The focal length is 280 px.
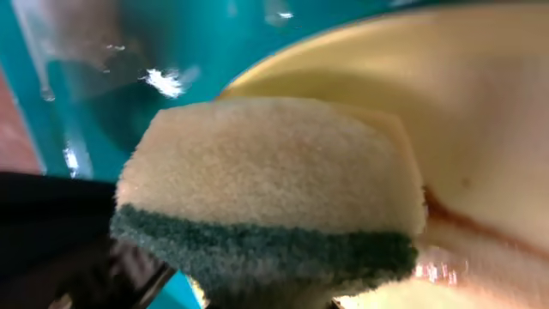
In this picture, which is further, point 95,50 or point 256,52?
point 95,50

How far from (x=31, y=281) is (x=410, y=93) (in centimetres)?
11.2

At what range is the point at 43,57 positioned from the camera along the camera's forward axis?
162 mm

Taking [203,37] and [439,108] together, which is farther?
[203,37]

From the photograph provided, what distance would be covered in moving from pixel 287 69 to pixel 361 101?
0.023 meters

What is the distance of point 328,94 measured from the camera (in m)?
0.077

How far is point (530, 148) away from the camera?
2.41 inches

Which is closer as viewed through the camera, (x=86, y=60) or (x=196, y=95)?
(x=196, y=95)

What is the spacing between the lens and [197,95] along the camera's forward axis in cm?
11.0

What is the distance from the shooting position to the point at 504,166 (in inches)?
2.55

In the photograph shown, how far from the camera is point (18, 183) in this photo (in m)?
0.091

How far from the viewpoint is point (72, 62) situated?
0.484ft

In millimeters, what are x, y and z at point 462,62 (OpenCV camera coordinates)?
(42, -20, 60)

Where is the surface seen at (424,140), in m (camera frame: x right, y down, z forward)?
(0.039, -0.003, 0.071)

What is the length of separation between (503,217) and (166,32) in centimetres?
12.1

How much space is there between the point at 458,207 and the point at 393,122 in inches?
1.15

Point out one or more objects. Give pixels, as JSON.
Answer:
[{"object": "sponge", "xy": [267, 224]}]

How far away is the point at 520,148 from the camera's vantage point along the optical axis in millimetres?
62
